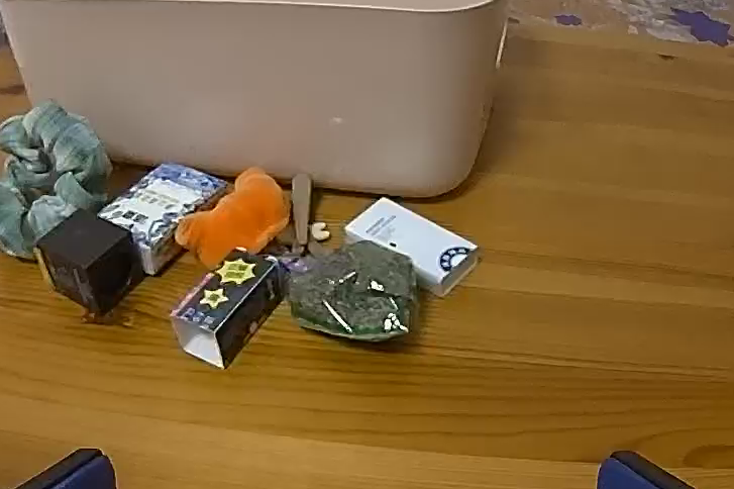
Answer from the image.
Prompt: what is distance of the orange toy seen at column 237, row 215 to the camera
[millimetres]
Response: Around 367 mm.

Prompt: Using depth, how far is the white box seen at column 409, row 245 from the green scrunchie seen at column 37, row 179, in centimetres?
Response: Somewhere around 21.4 cm.

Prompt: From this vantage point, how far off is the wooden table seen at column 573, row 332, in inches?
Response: Close to 13.6 in.

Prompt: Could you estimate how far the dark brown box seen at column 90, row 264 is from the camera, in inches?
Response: About 13.3 in from the camera.

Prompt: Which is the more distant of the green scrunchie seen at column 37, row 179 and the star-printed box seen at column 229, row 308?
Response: The green scrunchie sits farther back.

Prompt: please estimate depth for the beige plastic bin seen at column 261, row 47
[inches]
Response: Roughly 13.9 in.

